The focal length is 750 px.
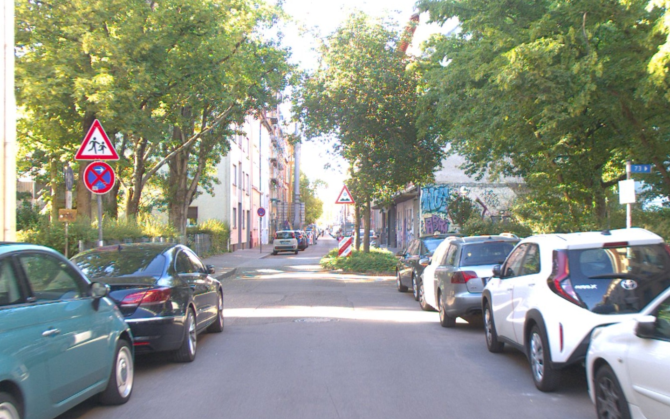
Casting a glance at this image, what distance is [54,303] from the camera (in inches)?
223

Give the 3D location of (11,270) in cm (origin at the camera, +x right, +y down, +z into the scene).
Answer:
(-225, 40, 528)

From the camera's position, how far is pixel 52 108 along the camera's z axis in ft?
56.2

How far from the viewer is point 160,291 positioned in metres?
8.41

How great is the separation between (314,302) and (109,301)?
9694 mm

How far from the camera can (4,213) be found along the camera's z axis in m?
14.4

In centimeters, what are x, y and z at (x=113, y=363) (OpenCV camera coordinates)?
(-192, 127, 655)

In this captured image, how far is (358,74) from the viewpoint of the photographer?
27912 millimetres

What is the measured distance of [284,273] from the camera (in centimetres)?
2744

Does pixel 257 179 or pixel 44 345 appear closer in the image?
pixel 44 345

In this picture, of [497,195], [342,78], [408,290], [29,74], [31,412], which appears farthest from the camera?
[497,195]

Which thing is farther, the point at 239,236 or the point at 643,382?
the point at 239,236

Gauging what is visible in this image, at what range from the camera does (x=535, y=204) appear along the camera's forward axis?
81.0ft

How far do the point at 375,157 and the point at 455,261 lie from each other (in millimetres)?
17129

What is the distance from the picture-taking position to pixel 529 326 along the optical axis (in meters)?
8.00

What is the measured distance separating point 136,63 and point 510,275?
1265 cm

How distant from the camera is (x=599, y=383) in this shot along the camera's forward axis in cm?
611

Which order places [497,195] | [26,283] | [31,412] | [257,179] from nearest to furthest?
[31,412], [26,283], [497,195], [257,179]

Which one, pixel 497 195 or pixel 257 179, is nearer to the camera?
pixel 497 195

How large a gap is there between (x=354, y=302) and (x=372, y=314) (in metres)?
2.35

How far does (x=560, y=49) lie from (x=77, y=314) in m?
12.3

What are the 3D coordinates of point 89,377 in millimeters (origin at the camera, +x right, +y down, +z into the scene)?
(-1947, 1274, 5986)

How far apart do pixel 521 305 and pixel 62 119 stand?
540 inches
